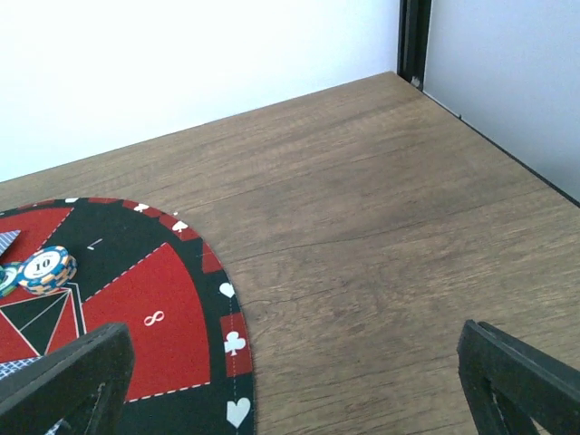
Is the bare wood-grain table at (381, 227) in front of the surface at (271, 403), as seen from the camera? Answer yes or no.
no

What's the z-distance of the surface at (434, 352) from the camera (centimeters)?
20.0 cm

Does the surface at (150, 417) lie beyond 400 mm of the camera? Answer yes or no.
no

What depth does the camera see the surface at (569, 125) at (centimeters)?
30.1 cm

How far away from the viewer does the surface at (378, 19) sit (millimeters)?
465 mm

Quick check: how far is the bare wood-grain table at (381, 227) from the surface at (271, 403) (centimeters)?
15.0 cm

